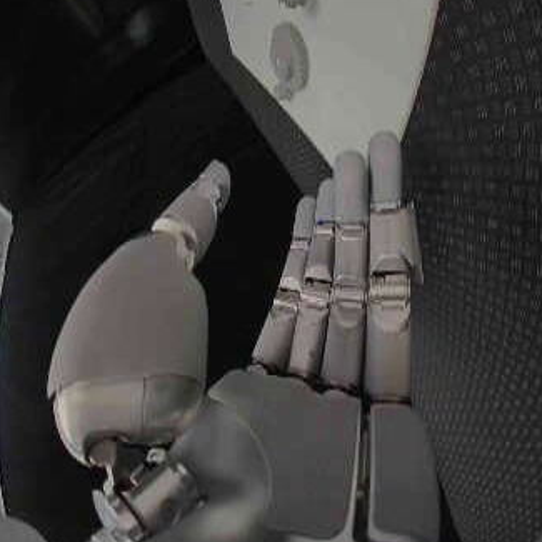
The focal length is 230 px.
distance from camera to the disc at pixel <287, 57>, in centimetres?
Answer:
19.0
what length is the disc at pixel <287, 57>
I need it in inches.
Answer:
2.9
